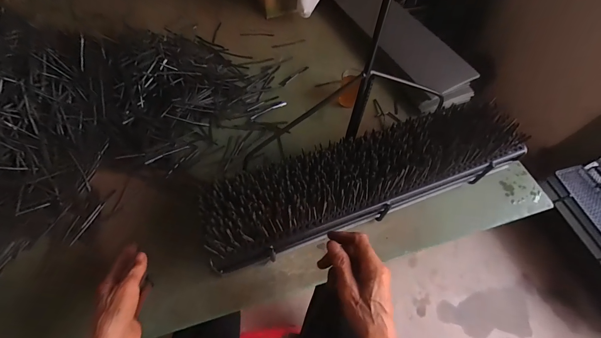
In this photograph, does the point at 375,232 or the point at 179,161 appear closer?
the point at 375,232

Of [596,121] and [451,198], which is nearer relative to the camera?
[451,198]

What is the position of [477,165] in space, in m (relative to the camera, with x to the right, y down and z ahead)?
(0.323, -0.007, 0.503)

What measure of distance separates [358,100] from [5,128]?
26.52 inches

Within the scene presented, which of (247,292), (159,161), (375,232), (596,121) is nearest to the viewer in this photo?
(247,292)

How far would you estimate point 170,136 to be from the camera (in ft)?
2.021

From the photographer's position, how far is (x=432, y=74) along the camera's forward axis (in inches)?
26.97

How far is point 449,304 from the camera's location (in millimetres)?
1040

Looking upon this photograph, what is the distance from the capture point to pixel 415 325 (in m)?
1.006

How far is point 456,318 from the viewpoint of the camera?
1.023 meters

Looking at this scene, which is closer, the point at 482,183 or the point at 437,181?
the point at 437,181

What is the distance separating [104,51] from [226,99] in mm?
279

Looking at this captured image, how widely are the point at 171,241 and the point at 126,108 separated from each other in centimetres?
32.3

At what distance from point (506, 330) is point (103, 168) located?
1.372m

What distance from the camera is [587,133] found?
1.081 meters

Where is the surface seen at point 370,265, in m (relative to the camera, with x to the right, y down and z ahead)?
(0.083, 0.114, 0.325)

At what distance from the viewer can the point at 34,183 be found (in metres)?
0.537

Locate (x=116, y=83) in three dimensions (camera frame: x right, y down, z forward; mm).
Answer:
(-406, -189, 608)

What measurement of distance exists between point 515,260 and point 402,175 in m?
1.156

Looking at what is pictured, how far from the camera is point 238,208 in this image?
428 mm

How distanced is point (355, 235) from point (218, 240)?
203mm

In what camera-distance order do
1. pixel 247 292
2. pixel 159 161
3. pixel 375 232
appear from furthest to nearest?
1. pixel 159 161
2. pixel 375 232
3. pixel 247 292

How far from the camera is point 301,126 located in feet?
2.089
